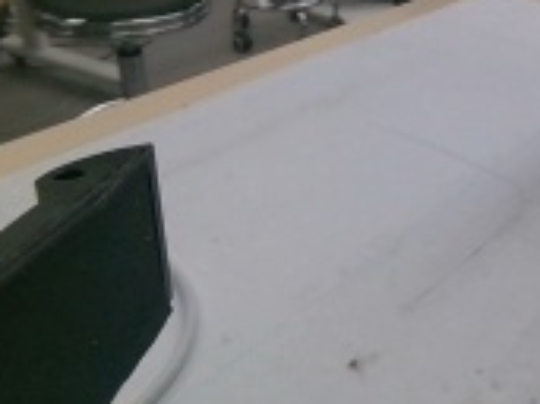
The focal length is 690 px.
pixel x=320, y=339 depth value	30.6 cm
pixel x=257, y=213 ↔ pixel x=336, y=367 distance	11.7 cm
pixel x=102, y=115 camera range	53.0 cm
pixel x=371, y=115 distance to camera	47.1 cm
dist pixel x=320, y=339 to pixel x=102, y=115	29.2 cm
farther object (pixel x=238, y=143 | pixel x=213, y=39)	Pixel x=213, y=39
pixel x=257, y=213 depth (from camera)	38.5 cm
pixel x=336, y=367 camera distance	29.2 cm
